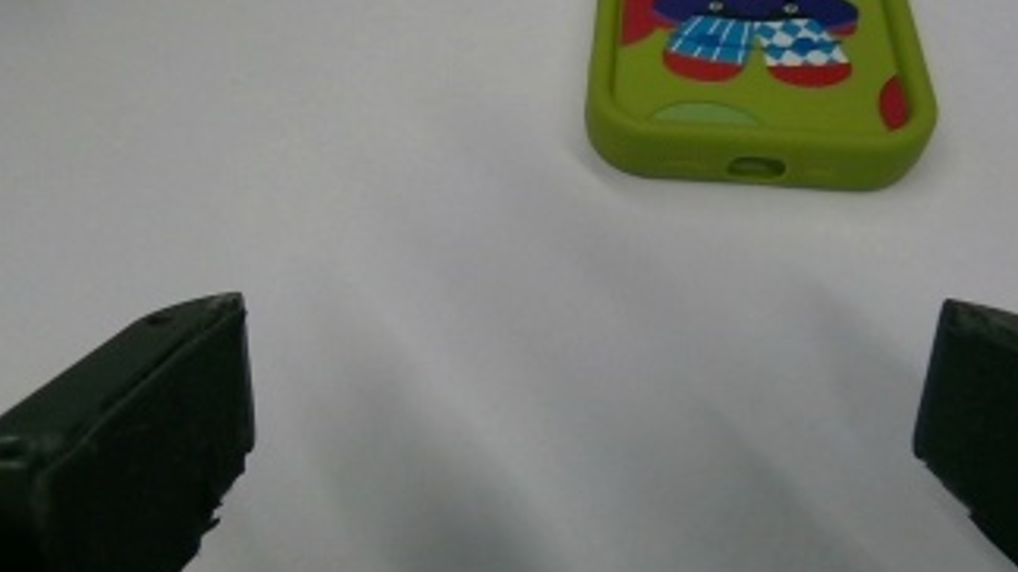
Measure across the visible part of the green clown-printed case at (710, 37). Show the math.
Real size ~ 7.4 cm
Opposite edges: (595, 37), (915, 37)
Apparent size = 915 - 595 = 320 px
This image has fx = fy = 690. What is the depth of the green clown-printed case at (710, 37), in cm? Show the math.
Depth = focal length * real size / apparent size = 690 * 7.4 / 320 = 16.0 cm
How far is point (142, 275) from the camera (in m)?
0.153
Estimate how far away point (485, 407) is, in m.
0.130
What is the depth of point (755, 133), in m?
0.145
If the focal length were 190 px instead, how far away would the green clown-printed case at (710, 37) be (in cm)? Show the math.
Depth = focal length * real size / apparent size = 190 * 7.4 / 320 = 4.4 cm
